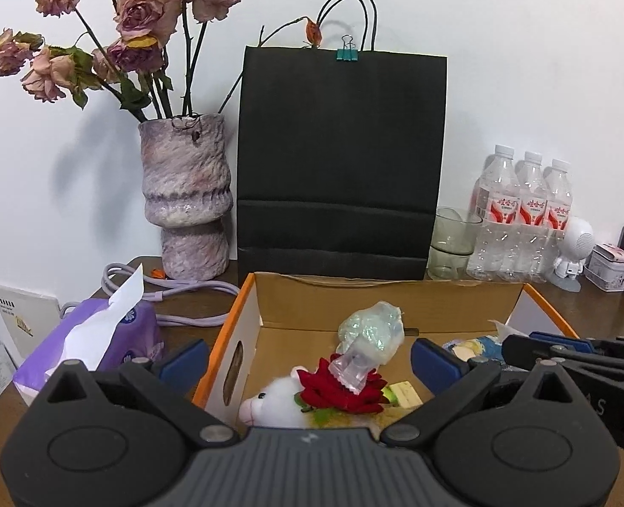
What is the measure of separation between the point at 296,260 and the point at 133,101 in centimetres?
31.1

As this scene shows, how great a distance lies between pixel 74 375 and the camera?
70mm

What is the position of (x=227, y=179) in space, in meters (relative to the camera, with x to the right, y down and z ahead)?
(-0.121, -0.107, 0.438)

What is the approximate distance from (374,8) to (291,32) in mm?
134

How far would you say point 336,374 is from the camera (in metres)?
0.17

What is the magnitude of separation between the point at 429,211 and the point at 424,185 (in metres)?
0.03

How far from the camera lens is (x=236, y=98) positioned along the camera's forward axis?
43.7cm

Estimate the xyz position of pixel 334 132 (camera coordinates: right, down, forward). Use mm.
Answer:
(27, -146, 365)

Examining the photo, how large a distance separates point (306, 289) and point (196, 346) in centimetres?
21.6

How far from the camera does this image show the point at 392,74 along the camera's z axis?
1.088ft

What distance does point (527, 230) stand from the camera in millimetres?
445

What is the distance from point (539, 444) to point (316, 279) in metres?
0.30

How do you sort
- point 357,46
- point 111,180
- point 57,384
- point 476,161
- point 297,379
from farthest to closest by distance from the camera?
1. point 111,180
2. point 476,161
3. point 357,46
4. point 297,379
5. point 57,384

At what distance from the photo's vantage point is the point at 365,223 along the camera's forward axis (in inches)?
15.74

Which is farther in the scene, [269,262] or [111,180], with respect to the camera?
[111,180]

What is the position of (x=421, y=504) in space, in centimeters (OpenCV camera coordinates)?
(1.8, 4.0, 3.7)

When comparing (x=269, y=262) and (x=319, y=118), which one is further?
(x=269, y=262)

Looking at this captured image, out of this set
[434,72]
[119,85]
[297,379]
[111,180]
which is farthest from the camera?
[111,180]

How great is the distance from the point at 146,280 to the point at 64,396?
414mm

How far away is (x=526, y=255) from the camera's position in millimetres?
471

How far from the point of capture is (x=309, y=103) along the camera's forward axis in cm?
35.6

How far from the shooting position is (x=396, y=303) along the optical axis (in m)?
0.34

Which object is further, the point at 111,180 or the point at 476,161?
the point at 111,180
